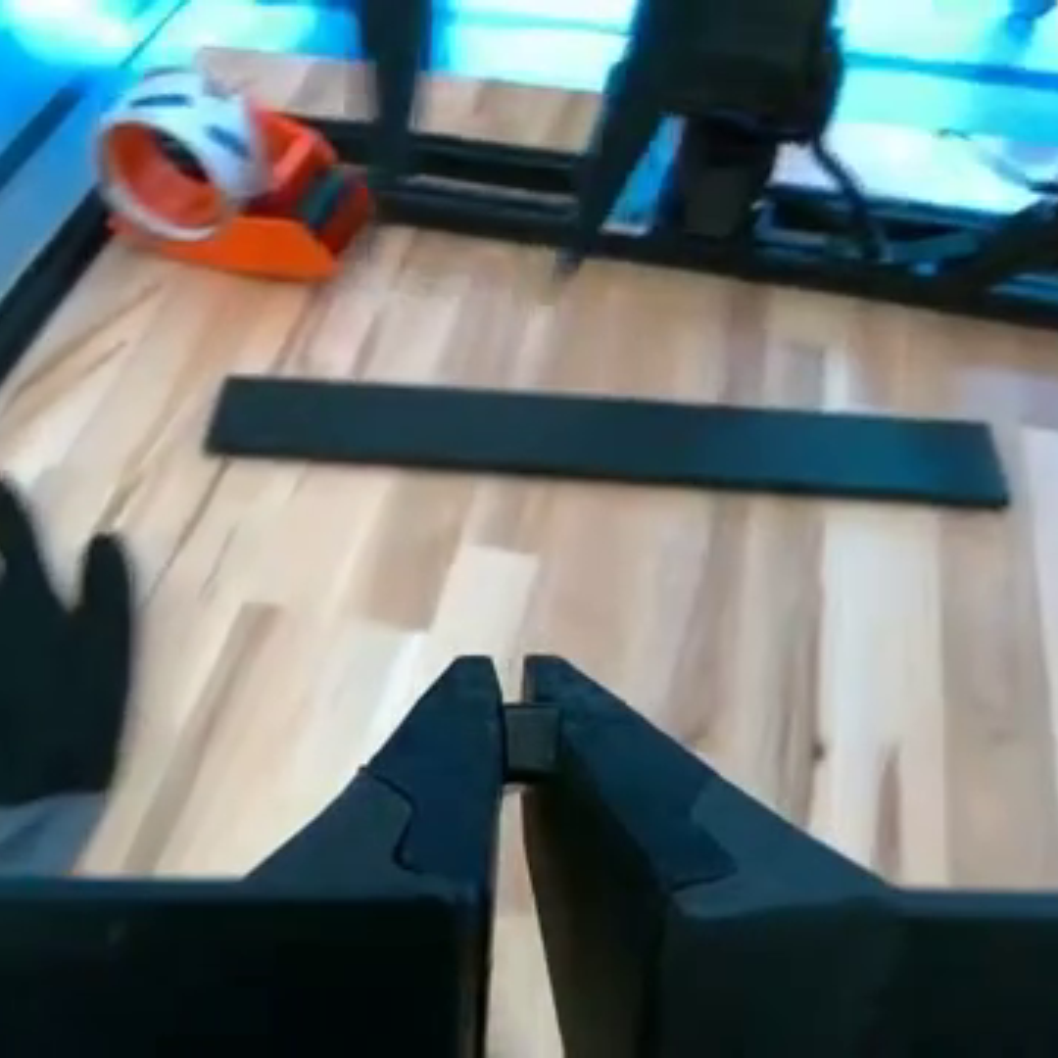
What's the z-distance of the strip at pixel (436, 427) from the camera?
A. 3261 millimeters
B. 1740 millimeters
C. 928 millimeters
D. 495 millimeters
D
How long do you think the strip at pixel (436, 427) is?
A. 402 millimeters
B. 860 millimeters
A
